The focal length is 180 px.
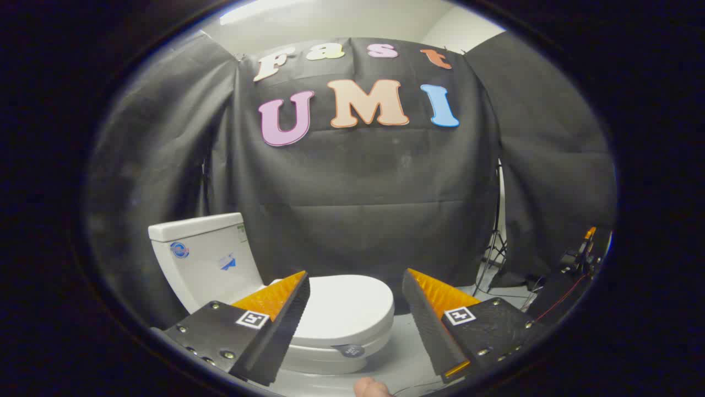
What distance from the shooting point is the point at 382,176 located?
0.745m

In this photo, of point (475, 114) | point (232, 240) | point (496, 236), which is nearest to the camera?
point (232, 240)

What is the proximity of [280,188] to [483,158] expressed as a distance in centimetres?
98.3

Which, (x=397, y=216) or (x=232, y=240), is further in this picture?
(x=397, y=216)

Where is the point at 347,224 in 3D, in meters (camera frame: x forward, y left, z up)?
(0.757, 0.043, -0.089)

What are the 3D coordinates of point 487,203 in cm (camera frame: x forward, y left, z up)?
(71.6, -63.5, 1.4)

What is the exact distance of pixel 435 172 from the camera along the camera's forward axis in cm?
72.2

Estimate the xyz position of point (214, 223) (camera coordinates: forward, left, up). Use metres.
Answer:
(0.398, 0.410, -0.059)

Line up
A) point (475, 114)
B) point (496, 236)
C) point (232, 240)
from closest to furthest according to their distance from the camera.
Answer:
point (232, 240) → point (475, 114) → point (496, 236)

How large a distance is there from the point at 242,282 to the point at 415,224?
712 mm

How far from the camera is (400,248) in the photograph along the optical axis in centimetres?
74.4

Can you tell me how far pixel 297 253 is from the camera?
779 millimetres

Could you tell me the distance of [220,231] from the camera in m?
0.421

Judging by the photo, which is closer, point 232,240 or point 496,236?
point 232,240

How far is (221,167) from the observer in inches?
27.01

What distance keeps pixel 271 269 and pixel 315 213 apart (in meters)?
0.420

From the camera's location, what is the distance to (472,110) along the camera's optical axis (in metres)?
0.686

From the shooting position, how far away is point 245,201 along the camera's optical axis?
772mm

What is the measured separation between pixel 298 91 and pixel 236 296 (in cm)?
106.6

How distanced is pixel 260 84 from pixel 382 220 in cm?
116.8

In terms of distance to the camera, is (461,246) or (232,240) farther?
(461,246)

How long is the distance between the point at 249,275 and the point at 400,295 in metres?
0.668

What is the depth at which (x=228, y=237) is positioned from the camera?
0.457 m
